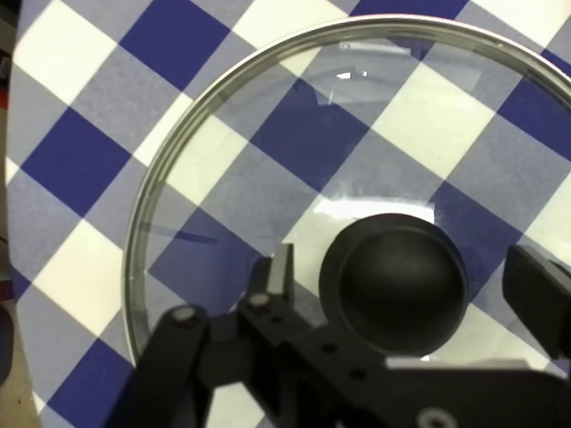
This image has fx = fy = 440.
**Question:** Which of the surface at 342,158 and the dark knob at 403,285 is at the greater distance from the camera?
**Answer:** surface at 342,158

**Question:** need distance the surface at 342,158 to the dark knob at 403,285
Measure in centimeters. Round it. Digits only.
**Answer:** 8

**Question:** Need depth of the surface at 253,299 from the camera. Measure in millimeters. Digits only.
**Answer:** 119

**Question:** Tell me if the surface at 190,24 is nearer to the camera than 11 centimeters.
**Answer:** nope

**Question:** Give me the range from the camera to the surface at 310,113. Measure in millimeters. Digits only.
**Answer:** 215

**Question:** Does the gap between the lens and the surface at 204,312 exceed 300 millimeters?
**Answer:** nope

